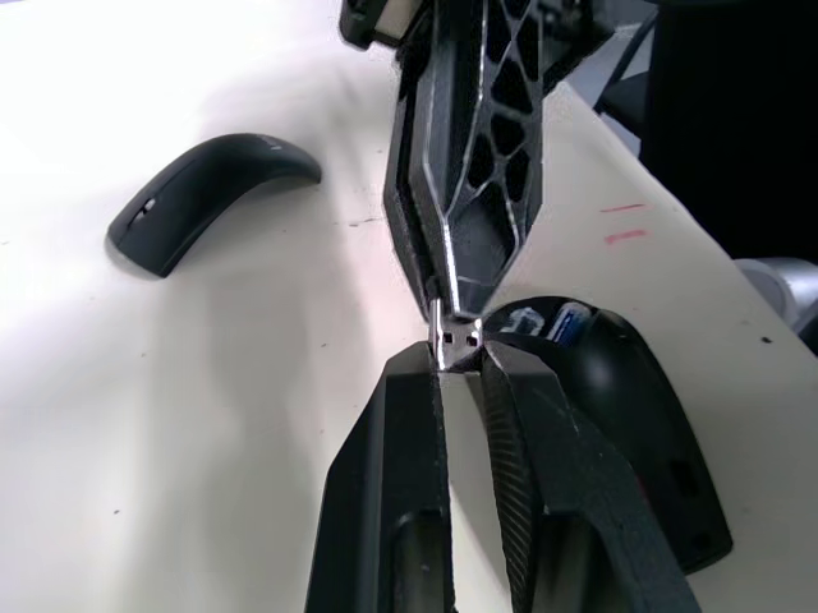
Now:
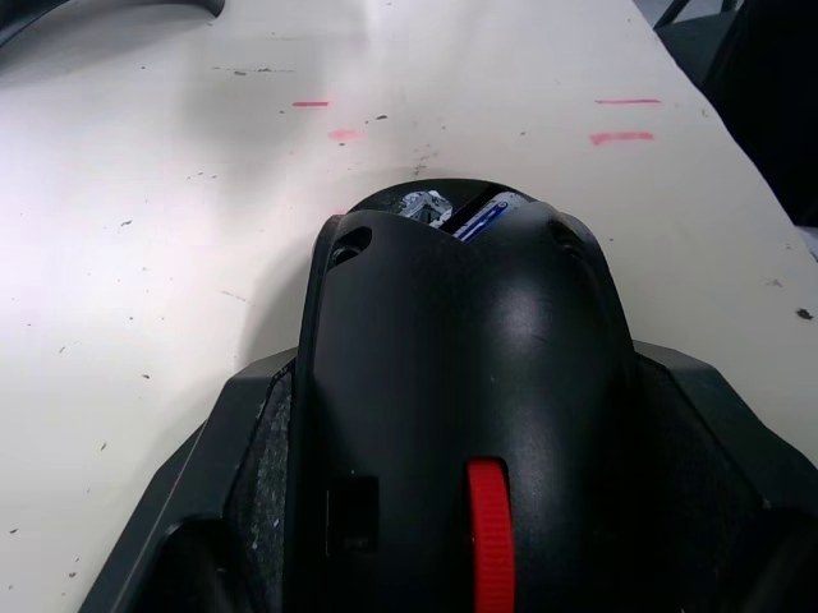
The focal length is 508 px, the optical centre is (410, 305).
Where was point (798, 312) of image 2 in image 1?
[761, 339]
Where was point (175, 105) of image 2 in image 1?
[319, 256]
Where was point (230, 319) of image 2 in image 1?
hidden
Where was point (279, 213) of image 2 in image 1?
[420, 324]
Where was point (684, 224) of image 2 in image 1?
[679, 291]
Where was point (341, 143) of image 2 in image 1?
hidden
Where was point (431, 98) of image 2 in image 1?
hidden
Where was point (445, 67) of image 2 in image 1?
hidden
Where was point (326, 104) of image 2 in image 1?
hidden
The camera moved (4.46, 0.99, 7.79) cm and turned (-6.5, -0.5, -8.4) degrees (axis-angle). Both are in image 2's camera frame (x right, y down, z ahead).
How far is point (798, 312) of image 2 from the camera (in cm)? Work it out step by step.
In image 1: (761, 339)
Lens distortion: small
Corrected for the turn = (761, 339) rotated by (6.5, 0.5, 8.4) degrees = (761, 333)
Disparity in x = 761 - 798 = -37 px
Pixels from centre = 761 - 410 = 351 px
Depth = (focal length * move right - pixels from centre * move ahead) / disparity = (508 * 4.46 - 351 * 7.79) / (-37) = (2265.68 - 2734.29) / (-37) = -468.61 / (-37) = 12.7 cm
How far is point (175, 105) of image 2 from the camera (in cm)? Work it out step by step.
In image 1: (319, 256)
Lens distortion: small
Corrected for the turn = (319, 256) rotated by (6.5, 0.5, 8.4) degrees = (334, 184)
Disparity in x = 334 - 175 = 159 px
Pixels from centre = 334 - 410 = -76 px
Depth = (focal length * move right - pixels from centre * move ahead) / disparity = (508 * 4.46 - (-76) * 7.79) / 159 = (2265.68 - (-592.04)) / 159 = 2857.72 / 159 = 18.0 cm
